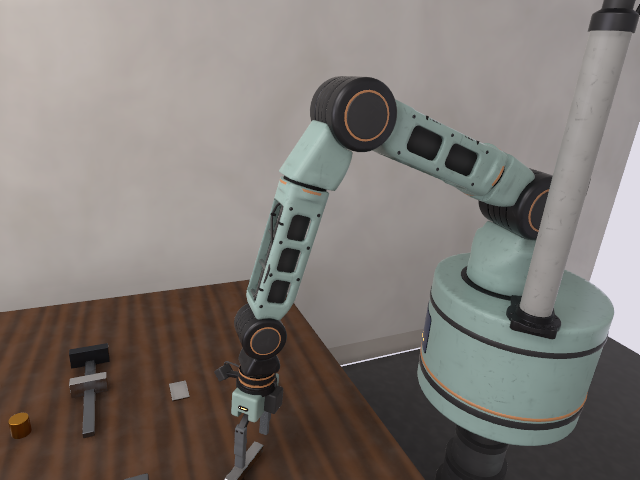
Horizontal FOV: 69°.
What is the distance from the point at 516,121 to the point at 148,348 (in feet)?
6.40

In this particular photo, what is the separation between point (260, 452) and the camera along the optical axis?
856 mm

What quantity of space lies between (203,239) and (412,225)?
0.99m

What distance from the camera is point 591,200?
2.69 meters

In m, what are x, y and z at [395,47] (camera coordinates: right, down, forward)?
(0.301, -0.767, 1.844)

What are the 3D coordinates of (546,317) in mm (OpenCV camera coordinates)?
(384, 131, 784)

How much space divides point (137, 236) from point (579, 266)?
2572 mm

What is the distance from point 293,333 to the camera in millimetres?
1240

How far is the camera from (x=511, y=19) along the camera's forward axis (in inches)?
79.35

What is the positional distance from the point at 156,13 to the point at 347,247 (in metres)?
1.18

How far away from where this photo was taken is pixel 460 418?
0.91m

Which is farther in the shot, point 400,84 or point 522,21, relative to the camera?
point 522,21

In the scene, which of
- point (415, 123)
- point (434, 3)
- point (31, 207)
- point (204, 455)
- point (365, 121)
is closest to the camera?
point (365, 121)

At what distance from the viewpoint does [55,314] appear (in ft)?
4.10

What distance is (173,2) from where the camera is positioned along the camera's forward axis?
1479mm

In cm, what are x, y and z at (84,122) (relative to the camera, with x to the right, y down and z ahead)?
(-76.4, -38.1, 150.1)

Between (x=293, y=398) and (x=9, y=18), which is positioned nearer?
(x=293, y=398)

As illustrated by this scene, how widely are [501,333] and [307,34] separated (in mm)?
1314

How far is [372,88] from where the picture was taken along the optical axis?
0.65 meters

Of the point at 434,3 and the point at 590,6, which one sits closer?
the point at 434,3

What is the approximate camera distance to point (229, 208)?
5.933ft

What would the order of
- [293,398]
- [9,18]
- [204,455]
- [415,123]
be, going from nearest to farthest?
[415,123] → [204,455] → [293,398] → [9,18]

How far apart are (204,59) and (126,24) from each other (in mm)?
255
